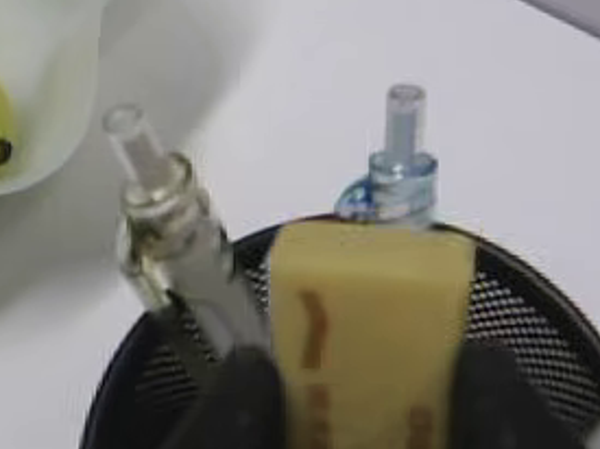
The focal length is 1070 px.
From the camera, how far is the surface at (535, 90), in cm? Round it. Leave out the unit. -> 31
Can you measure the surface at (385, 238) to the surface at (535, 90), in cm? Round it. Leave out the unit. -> 21
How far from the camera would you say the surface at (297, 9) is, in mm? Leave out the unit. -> 335
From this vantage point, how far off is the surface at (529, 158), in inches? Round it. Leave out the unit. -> 11
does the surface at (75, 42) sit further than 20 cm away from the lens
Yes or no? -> Yes.
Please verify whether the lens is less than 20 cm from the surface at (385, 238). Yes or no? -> Yes.
